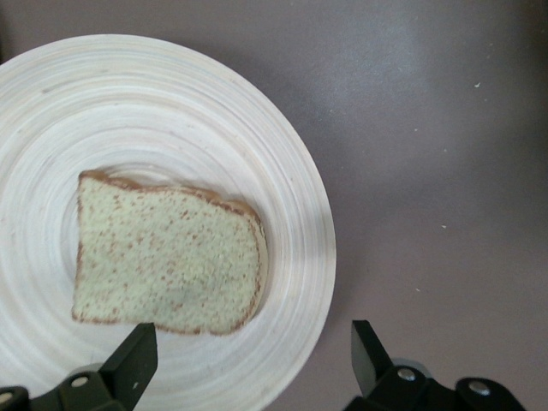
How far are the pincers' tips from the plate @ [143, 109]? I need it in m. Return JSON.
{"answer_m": 0.168}
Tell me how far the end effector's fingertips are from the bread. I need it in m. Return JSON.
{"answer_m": 0.108}
